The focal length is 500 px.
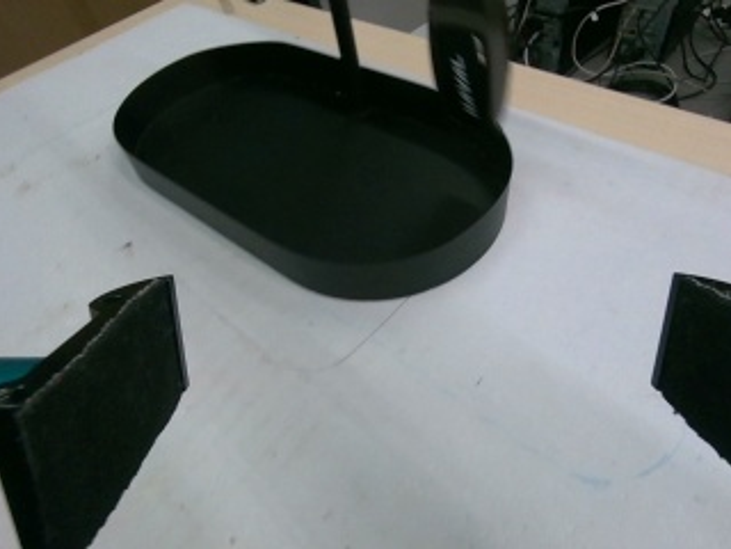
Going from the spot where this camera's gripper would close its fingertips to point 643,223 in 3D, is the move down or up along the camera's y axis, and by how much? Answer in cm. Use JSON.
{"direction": "up", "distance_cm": 3.4}

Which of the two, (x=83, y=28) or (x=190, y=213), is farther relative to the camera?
(x=83, y=28)

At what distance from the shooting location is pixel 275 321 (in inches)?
10.00

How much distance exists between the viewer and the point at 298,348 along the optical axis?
9.51 inches

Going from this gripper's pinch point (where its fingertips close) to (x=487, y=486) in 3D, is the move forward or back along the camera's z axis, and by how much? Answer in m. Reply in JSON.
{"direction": "forward", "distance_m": 0.079}

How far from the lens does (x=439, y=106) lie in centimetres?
32.0

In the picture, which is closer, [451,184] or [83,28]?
[451,184]

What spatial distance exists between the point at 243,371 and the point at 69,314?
115mm

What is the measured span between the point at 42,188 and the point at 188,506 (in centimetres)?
27.3

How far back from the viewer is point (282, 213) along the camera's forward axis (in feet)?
0.995

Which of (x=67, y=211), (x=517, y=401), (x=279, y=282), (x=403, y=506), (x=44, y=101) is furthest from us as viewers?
(x=44, y=101)

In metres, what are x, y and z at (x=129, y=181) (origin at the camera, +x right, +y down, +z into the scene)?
(-0.165, -0.065, 0.346)

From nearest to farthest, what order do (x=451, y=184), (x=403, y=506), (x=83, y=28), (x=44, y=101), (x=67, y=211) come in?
(x=403, y=506) < (x=451, y=184) < (x=67, y=211) < (x=44, y=101) < (x=83, y=28)

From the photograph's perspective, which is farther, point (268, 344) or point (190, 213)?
point (190, 213)

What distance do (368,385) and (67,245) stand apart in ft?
0.722

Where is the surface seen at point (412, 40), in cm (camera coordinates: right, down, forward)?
(4.4, -21.7, 45.8)

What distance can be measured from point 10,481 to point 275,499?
158mm

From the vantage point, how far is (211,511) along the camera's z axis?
7.79 inches

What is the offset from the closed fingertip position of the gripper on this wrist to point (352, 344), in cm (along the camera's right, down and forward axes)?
(-1.5, 2.7, 12.7)

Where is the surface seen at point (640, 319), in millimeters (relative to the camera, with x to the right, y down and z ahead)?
(127, 21, 229)

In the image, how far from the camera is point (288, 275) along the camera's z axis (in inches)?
10.51

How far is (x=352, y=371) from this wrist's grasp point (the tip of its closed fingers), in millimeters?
125

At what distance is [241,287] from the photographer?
27.2 centimetres

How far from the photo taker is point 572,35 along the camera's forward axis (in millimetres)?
1407

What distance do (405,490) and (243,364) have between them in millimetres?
97

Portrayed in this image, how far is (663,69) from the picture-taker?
4.542 ft

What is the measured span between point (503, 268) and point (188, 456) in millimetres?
174
